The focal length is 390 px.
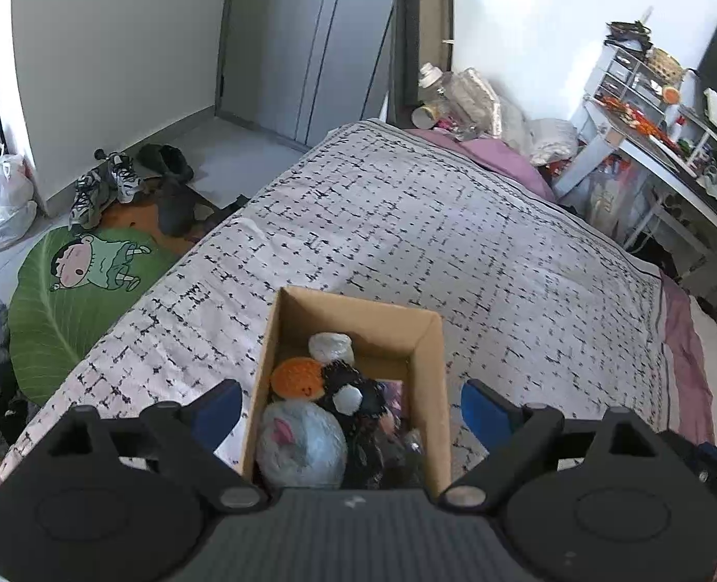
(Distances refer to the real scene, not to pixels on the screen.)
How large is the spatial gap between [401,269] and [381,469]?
0.293 metres

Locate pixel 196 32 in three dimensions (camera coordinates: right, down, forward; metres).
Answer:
(-0.643, -1.039, 1.185)

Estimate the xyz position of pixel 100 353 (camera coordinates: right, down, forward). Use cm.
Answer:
(-26.9, 6.5, 33.2)

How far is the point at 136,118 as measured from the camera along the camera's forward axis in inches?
46.36

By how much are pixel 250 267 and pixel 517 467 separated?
43.4 cm

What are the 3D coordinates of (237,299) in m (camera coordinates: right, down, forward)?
(-0.140, 0.009, 0.433)

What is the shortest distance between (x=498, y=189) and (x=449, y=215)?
17.4 cm

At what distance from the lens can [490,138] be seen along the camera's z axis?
2.786 feet

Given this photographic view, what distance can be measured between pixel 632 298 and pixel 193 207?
123.2 cm

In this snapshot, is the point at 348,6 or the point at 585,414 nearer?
the point at 585,414

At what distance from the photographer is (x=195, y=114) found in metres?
1.465

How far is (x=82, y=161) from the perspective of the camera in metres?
1.041

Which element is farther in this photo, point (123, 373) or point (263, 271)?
point (263, 271)

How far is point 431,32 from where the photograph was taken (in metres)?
0.898

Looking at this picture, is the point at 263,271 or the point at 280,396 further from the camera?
the point at 263,271

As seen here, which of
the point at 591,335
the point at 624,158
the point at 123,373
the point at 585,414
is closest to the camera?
the point at 123,373

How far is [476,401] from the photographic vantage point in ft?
0.427

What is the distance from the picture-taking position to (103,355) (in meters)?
0.331

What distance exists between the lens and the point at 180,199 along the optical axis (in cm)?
112.8

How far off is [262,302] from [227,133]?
4.506ft

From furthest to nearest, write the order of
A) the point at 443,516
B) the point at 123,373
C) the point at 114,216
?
the point at 114,216 → the point at 123,373 → the point at 443,516

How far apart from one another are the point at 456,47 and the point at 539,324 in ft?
3.295

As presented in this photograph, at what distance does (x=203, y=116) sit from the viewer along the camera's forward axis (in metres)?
1.513
